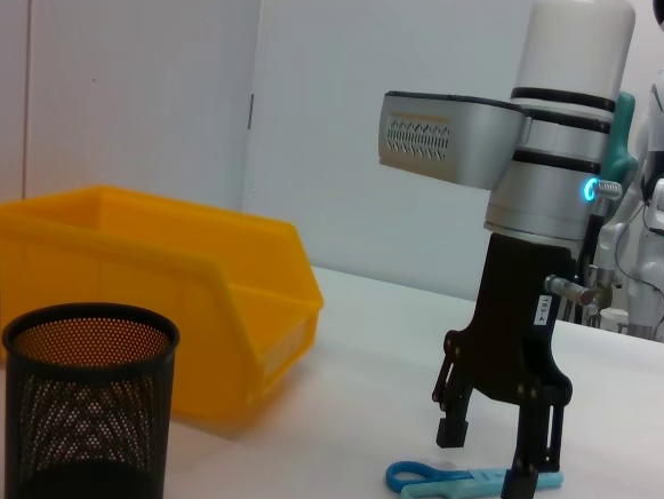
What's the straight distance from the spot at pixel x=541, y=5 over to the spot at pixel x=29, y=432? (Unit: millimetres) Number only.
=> 320
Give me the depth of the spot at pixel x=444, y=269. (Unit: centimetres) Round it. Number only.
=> 85
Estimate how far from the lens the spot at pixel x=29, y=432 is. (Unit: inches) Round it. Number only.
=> 13
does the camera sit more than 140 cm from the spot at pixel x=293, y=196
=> No.
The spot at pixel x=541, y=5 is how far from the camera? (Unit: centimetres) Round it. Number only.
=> 35
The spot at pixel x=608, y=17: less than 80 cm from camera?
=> Yes.
